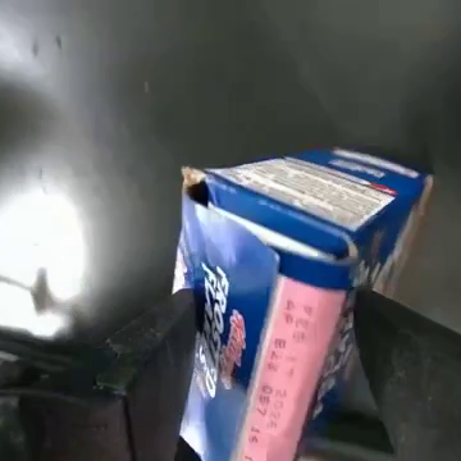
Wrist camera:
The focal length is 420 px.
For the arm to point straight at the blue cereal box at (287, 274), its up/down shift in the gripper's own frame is 1.9 centimeters up.
